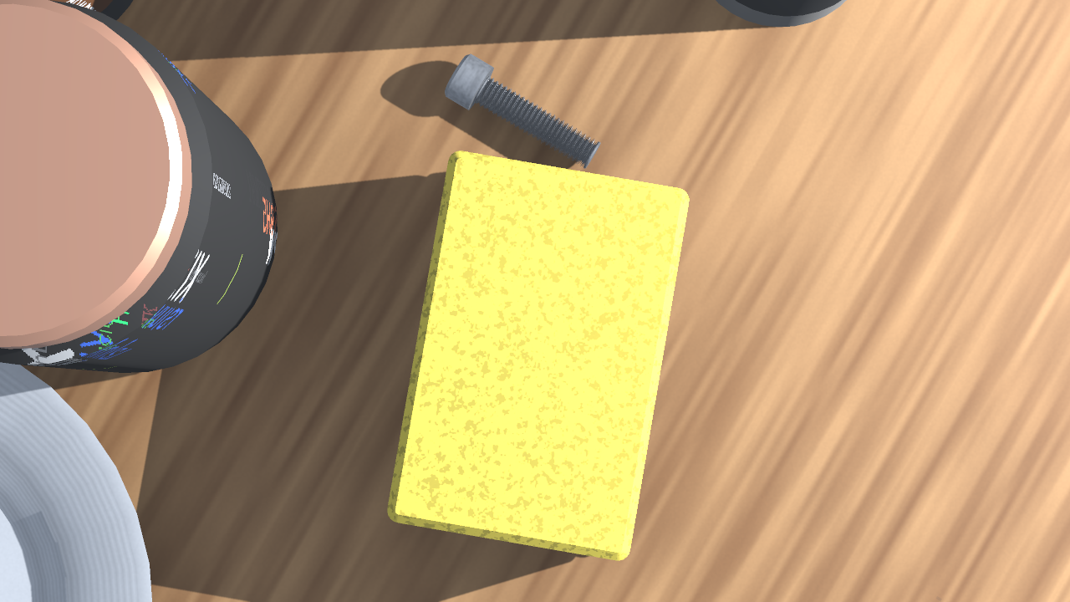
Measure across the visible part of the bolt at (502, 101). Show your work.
Actual size ≈ 4.0 cm
Edges: (454, 72), (592, 155)
Apparent size = √((592 - 454)² + (155 - 72)²) = 161 px
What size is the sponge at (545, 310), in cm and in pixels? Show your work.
Actual size ≈ 8.7 cm
Edges: (506, 541), (570, 170)
Apparent size = √((570 - 506)² + (541 - 170)²) = 376 px
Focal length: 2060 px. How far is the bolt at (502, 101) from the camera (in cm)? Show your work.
Distance from the camera = focal length · actual size / apparent size = 2060 · 4.0 / 161 = 51.2 cm
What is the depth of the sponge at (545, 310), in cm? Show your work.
Distance from the camera = focal length · actual size / apparent size = 2060 · 8.7 / 376 = 47.7 cm
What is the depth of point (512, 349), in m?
0.477
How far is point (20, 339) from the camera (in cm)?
38.8
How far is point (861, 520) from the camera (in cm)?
51.5
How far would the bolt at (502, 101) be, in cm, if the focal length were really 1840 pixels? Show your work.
Distance from the camera = focal length · actual size / apparent size = 1840 · 4.0 / 161 = 45.7 cm
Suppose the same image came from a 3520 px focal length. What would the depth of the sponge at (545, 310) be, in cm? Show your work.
Distance from the camera = focal length · actual size / apparent size = 3520 · 8.7 / 376 = 81.4 cm
